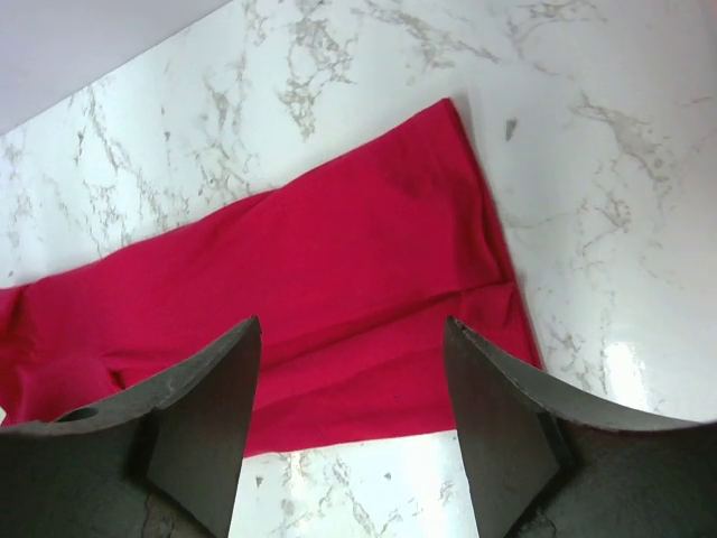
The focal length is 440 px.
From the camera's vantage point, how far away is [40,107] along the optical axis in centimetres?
48.6

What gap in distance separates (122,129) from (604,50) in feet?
1.370

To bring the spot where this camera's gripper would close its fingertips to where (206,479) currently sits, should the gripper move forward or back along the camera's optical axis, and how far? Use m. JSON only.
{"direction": "back", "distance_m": 0.053}

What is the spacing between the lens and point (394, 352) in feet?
0.982

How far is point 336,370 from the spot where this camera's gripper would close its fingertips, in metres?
0.180

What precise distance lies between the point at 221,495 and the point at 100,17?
418 millimetres

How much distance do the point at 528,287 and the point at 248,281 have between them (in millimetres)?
212

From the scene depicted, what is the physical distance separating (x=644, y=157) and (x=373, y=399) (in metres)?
0.222

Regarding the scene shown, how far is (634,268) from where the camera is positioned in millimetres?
239

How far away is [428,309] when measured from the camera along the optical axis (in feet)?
0.937

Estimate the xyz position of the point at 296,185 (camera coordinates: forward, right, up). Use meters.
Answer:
(0.326, -0.045, 0.063)

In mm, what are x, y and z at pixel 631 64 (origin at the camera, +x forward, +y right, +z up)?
(240, 152, 114)

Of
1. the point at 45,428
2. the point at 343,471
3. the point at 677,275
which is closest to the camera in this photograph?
the point at 45,428

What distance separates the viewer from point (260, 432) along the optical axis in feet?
1.155

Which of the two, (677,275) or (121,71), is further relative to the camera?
(121,71)

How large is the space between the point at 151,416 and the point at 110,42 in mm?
444

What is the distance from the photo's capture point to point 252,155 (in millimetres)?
358

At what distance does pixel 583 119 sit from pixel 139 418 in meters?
0.269

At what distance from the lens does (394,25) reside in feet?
0.991

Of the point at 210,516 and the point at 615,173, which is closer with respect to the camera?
the point at 210,516

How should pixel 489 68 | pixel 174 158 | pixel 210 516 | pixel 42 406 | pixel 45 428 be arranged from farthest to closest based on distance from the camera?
pixel 42 406
pixel 174 158
pixel 489 68
pixel 210 516
pixel 45 428

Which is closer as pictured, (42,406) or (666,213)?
(666,213)

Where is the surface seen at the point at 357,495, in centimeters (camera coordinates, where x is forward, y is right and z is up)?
(31.7, 0.1, -16.4)

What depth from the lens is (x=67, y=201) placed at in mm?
475

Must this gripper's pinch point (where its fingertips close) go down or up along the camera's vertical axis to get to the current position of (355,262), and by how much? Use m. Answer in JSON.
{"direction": "up", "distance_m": 0.026}

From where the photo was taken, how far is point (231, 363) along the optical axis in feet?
0.373

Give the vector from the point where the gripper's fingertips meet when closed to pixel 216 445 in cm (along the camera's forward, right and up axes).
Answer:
(-4.6, -3.1, -2.1)
